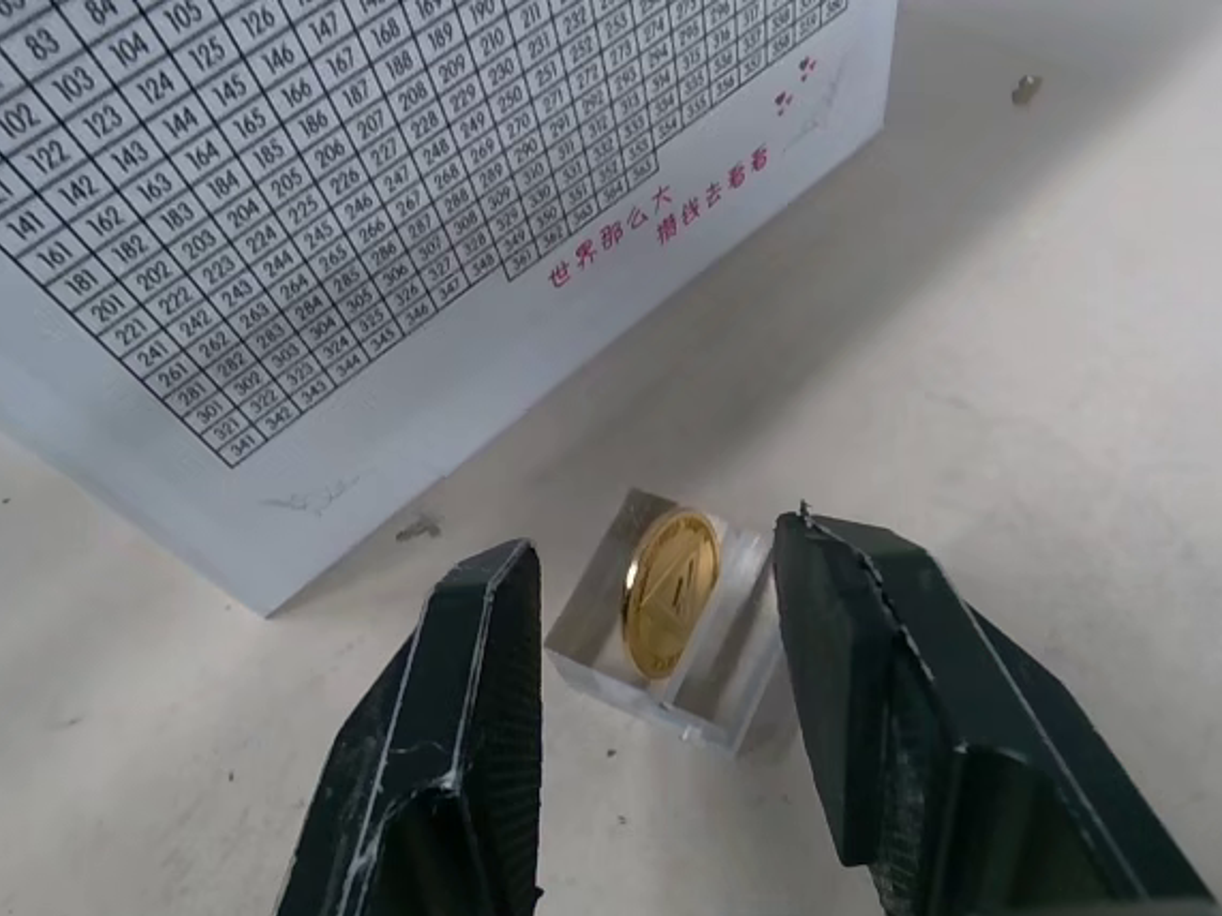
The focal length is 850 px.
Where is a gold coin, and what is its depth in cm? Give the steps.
Location: (675, 568)
Endpoints: (633, 659), (699, 515)
Apparent span = √((699 - 633)² + (659 - 515)²) = 158 px
Real span ≈ 2.2 cm
Depth = focal length · real span / apparent span = 850 · 2.2 / 158 = 11.8 cm
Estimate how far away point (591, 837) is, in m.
0.11
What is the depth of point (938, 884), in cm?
6.6
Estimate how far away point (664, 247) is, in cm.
15.2
